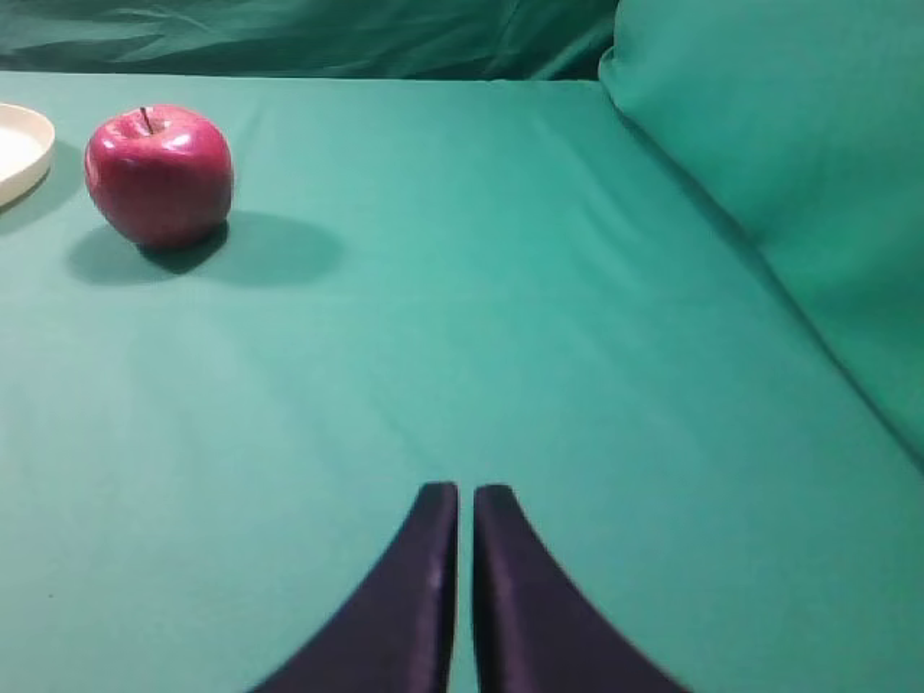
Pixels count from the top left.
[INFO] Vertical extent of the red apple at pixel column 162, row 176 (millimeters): 70
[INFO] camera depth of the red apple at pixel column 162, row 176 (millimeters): 386
